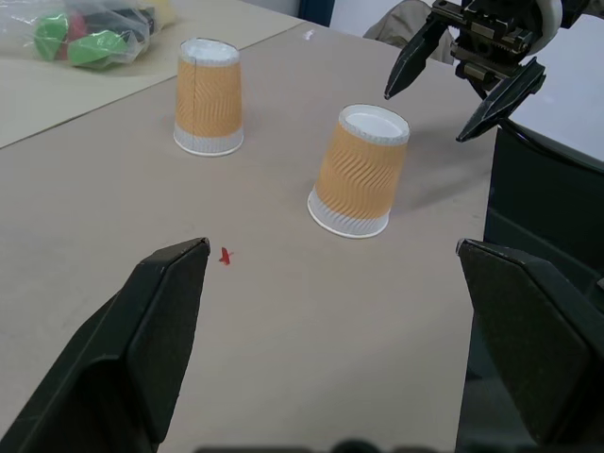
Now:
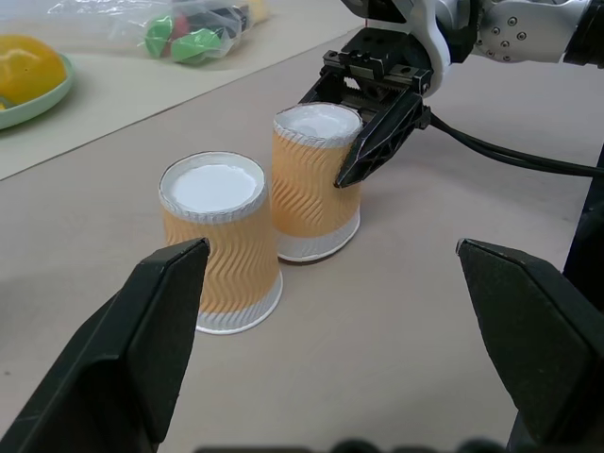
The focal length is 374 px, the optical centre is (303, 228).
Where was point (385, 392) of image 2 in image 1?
[342, 402]
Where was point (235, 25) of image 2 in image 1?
[142, 28]
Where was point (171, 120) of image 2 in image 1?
[76, 131]
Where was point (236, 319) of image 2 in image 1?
hidden
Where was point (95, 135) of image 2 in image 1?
out of view
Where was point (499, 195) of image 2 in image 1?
[420, 197]
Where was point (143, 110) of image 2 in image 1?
[41, 121]
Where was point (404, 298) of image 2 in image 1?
[348, 305]
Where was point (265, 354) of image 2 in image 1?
[215, 383]
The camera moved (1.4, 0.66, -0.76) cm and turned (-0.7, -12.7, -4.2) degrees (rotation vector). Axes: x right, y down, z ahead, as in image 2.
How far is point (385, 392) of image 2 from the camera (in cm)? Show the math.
Same point in image 1: (342, 402)
Lens distortion: small
Without the rotation = (342, 402) rotated by (0.7, 12.7, 4.2) degrees = (415, 410)
Disparity in x = 415 - 385 = 30 px
Pixels from centre = 415 - 303 = 112 px
Depth = (focal length * move right - pixels from centre * move ahead) / disparity = (374 * 1.4 - 112 * (-0.76)) / 30 = (523.6 - (-85.12)) / 30 = 608.72 / 30 = 20.3 cm
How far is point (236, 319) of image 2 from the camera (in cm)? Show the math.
Same point in image 1: hidden, so can't triangulate
Estimated depth: about 22.1 cm
